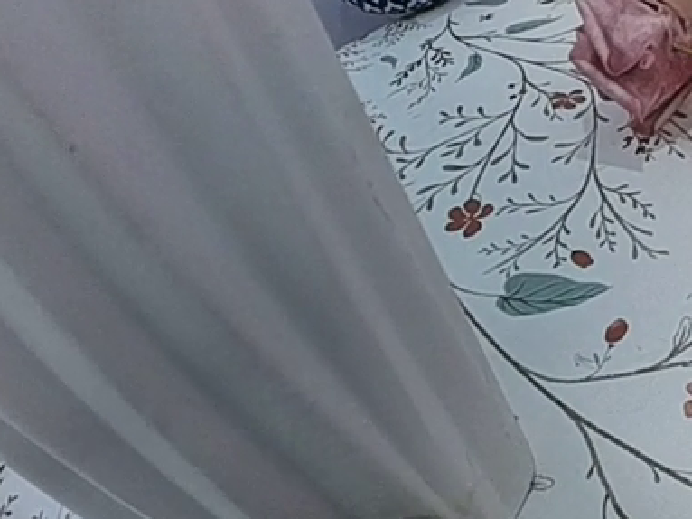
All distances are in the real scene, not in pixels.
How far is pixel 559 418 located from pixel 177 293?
4.43 inches

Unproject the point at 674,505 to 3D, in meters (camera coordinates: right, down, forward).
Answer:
(0.070, 0.055, 0.113)

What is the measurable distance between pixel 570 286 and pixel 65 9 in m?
0.156

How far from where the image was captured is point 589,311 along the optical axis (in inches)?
6.34

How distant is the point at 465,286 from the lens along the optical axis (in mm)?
191

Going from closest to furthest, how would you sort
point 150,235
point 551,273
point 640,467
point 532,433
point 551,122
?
1. point 150,235
2. point 640,467
3. point 532,433
4. point 551,273
5. point 551,122

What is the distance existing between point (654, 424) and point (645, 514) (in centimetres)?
2.3

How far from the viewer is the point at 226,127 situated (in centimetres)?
6.1

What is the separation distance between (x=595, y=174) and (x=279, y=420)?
16.5cm

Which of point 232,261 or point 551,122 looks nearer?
point 232,261

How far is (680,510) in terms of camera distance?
111mm

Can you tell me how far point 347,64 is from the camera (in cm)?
37.5

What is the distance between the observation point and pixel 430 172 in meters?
0.246

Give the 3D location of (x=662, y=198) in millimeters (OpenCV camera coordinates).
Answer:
(101, -19, 178)

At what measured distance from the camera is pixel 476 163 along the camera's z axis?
23.6 centimetres

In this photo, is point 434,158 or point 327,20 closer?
point 434,158

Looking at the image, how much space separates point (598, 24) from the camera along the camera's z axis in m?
0.179

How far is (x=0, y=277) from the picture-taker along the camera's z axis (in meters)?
0.052

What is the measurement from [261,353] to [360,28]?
38.5 centimetres

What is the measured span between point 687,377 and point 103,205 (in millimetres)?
136

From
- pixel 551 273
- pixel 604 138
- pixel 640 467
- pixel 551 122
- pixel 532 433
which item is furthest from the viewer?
pixel 551 122

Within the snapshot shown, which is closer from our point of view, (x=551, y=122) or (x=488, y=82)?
(x=551, y=122)

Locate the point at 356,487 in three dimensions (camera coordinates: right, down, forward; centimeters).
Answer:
(0.1, 3.3, 8.5)
